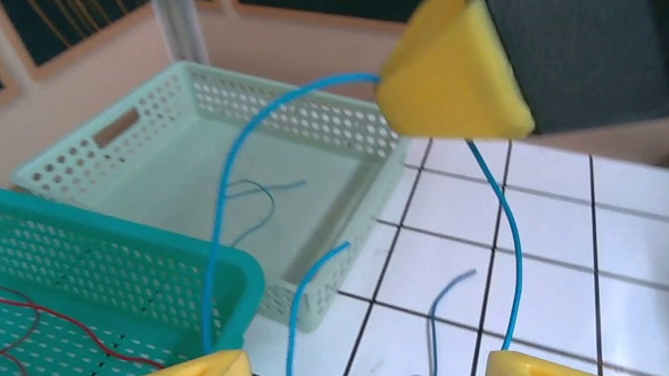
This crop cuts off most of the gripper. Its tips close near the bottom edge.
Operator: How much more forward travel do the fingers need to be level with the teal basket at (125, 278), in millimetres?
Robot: approx. 239 millimetres
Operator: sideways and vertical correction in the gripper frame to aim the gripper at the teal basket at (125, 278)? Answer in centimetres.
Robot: 20.0 centimetres to the left, 14.7 centimetres down
